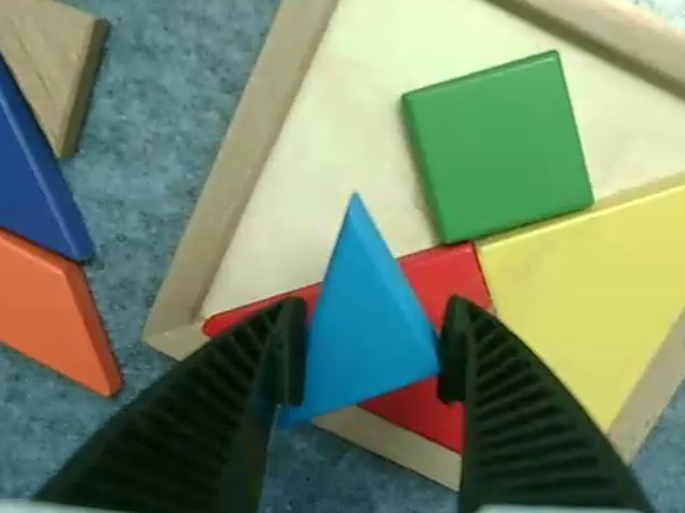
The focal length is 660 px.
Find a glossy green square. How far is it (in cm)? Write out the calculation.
Location: (496, 145)
Edge pixels: (418, 172), (576, 127)
Apparent span = sqrt((576 - 418)^2 + (172 - 127)^2) = 164 px
Actual span: about 3.5 cm
Depth = focal length * actual span / apparent span = 660 * 3.5 / 164 = 14.1 cm
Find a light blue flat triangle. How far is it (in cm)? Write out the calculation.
Location: (360, 298)
Edge pixels: (316, 308), (436, 343)
Apparent span = sqrt((436 - 316)^2 + (343 - 308)^2) = 125 px
Actual span: about 2.1 cm
Depth = focal length * actual span / apparent span = 660 * 2.1 / 125 = 11.1 cm
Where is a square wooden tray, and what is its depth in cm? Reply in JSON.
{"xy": [283, 62], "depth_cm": 14.5}
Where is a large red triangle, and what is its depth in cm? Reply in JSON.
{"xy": [453, 270], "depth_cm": 14.9}
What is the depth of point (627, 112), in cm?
14.7
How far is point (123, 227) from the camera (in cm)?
16.4
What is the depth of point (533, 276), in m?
0.15
